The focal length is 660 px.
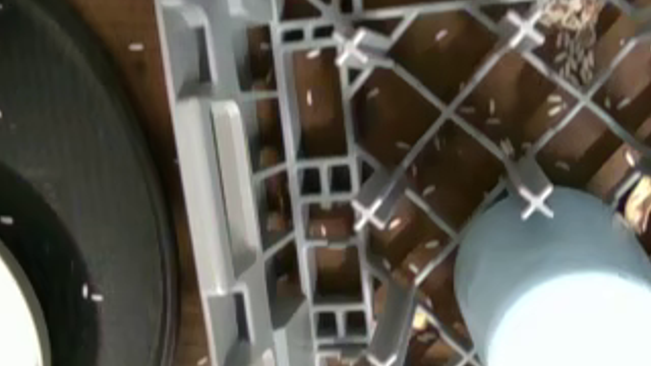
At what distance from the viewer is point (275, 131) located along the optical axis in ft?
0.997

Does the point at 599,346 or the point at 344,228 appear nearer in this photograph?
the point at 599,346

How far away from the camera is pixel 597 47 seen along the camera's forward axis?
0.900ft

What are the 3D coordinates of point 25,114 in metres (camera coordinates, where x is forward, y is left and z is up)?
(0.334, 0.151, 0.034)

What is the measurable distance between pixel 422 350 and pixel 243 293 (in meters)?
0.108

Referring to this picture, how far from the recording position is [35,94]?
0.331m

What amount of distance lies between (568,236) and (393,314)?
79 mm

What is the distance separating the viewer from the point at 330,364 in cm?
32.3

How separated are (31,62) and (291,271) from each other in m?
0.166

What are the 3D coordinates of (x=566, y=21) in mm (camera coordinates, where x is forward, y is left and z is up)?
(274, -101, 68)

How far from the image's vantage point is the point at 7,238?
349mm

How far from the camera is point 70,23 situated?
1.041ft

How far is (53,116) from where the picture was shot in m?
0.331

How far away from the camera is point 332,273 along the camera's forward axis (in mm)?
313

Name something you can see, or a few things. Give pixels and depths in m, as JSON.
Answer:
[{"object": "grey rack", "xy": [218, 232], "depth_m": 0.224}, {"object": "light blue cup", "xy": [568, 324], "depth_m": 0.191}]

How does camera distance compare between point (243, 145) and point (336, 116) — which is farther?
point (336, 116)

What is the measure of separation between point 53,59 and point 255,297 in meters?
0.168

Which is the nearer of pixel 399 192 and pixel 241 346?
pixel 241 346
